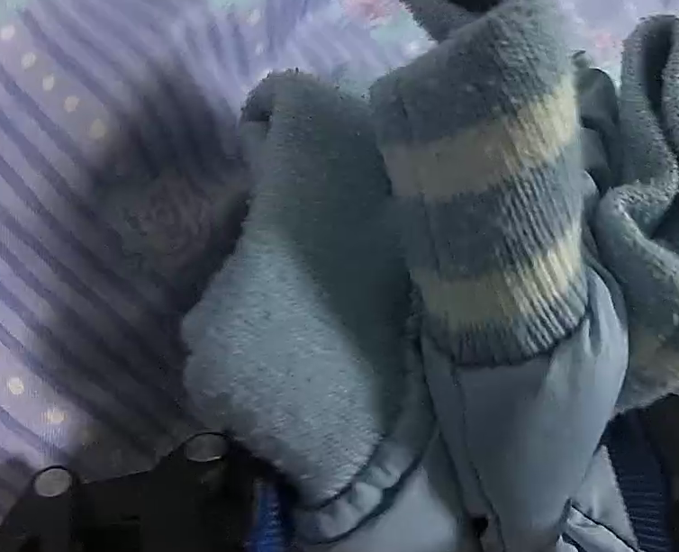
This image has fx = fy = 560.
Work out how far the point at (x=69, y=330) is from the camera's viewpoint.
around 10.4 centimeters
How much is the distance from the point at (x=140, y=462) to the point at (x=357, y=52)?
around 12.3 centimeters
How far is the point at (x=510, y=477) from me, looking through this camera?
around 8.0 centimeters
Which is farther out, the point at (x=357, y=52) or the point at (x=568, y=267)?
the point at (x=357, y=52)
